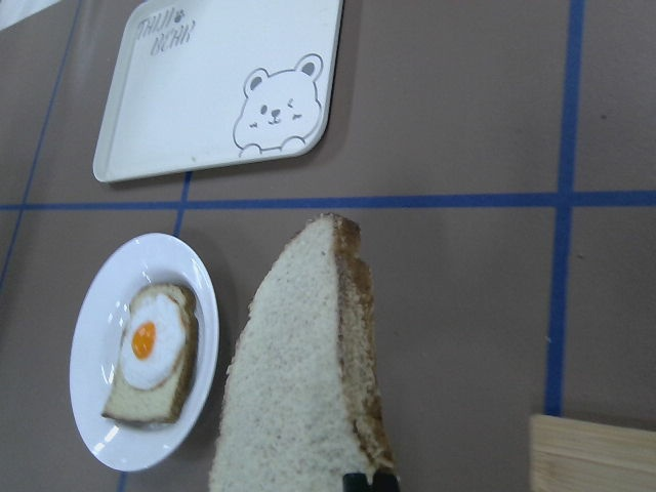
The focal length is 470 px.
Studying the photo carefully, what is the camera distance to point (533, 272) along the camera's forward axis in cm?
32.0

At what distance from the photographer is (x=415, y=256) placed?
1.213ft

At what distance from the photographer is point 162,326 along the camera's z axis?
456 mm

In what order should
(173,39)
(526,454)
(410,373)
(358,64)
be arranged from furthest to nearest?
(173,39), (358,64), (410,373), (526,454)

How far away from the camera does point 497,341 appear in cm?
32.1

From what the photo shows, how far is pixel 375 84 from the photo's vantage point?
17.14 inches

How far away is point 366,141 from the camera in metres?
0.42

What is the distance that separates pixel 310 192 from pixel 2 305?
0.56 metres

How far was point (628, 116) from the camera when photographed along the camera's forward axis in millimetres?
313

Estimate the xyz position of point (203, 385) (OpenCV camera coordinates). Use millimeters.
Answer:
(-109, 124, 412)

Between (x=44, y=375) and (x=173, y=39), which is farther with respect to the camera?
(x=173, y=39)

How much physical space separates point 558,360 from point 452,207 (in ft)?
0.43

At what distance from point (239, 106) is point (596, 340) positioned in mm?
416

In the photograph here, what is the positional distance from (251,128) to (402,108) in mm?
176

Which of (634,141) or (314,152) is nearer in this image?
(634,141)

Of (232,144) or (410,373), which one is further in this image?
(232,144)

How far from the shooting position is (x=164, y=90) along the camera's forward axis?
2.040 feet

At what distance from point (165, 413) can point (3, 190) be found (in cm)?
62.5

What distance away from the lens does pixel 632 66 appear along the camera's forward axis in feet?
1.05

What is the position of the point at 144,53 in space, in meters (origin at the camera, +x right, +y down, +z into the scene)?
(-0.264, -0.273, 0.678)

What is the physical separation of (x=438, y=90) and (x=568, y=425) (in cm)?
27.0

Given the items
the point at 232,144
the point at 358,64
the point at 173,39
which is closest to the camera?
the point at 358,64

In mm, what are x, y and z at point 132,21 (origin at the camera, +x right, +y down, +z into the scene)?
(-291, -333, 703)
